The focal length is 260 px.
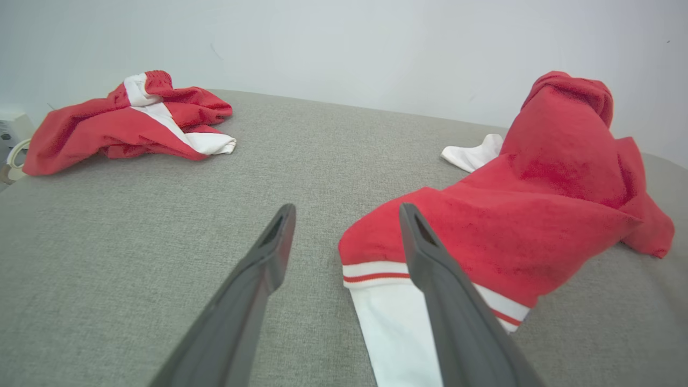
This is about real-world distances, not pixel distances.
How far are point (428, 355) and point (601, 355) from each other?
12.9 cm

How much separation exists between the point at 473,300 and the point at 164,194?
9.71 inches

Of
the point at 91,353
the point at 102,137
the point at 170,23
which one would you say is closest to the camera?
the point at 91,353

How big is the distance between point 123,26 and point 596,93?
780 millimetres

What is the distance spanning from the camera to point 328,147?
11.88 inches

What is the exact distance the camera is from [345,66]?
1.809 ft

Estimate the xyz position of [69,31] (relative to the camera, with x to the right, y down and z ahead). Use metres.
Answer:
(-0.581, -0.328, 0.517)

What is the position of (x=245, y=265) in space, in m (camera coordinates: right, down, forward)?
(-0.028, 0.024, 0.076)

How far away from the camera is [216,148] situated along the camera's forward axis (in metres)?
0.261

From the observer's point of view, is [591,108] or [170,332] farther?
[591,108]

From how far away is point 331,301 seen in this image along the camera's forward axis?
0.173 m

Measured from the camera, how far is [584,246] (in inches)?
5.80

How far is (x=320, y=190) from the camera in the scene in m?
0.244

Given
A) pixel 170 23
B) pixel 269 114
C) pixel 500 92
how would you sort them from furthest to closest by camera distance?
pixel 500 92 > pixel 170 23 > pixel 269 114

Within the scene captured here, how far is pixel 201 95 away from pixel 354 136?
0.616 ft

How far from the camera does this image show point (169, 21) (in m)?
0.509

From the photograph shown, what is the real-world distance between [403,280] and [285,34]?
0.530m

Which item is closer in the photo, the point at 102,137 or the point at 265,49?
the point at 102,137

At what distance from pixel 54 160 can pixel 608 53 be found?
3.000ft

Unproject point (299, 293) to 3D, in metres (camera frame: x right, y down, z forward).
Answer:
(-0.029, 0.072, 0.174)

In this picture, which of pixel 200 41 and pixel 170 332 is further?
pixel 200 41

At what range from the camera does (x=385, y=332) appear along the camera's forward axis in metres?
0.159

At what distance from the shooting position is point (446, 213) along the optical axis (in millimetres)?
165
